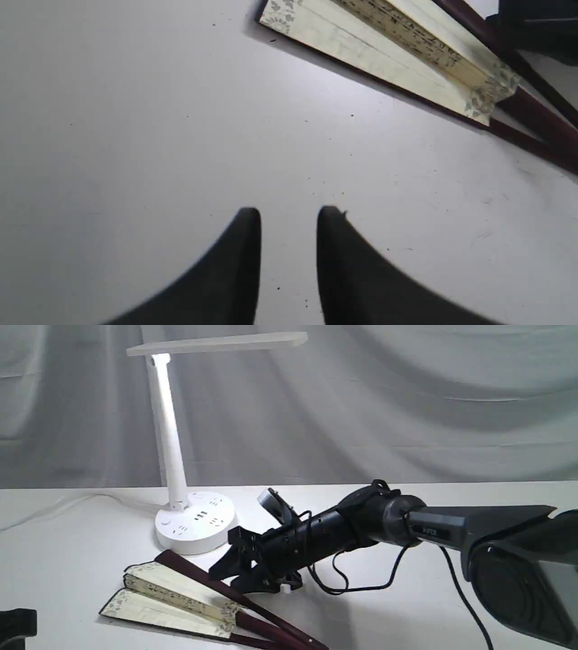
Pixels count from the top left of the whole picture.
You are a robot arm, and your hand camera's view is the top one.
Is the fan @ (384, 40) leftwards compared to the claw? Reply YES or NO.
NO
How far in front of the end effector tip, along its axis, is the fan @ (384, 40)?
Something like 22.1cm.
